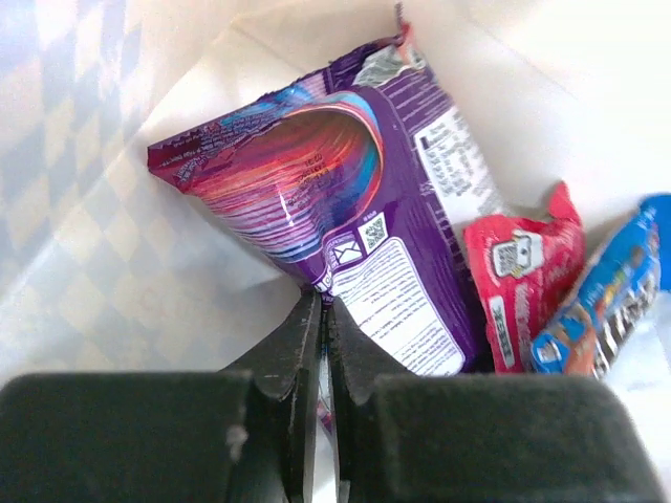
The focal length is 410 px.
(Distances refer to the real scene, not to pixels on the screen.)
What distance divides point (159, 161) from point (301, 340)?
84 millimetres

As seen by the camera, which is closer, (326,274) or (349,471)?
(349,471)

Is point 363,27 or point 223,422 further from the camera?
point 363,27

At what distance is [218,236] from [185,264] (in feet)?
0.058

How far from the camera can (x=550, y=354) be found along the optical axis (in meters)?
0.154

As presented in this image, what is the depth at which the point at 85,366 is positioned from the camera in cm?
15.2

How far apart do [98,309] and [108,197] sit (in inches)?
1.75

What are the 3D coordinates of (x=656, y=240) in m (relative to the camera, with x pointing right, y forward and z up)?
(0.139, 0.172, 0.006)

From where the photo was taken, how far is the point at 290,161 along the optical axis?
134mm

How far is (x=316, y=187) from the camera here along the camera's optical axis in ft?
0.450

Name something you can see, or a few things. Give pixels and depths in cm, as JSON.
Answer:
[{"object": "purple snack packet", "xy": [346, 178], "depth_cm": 14.3}, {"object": "red packet", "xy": [521, 283], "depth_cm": 16.7}]

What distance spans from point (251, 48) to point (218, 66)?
0.018 m

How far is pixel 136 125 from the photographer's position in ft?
0.553

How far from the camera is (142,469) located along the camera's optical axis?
0.097ft

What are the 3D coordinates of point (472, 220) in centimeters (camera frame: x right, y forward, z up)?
(5.9, 16.9, 1.4)

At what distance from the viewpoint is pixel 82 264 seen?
158 mm

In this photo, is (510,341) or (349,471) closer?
(349,471)

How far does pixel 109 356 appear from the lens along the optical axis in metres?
0.155
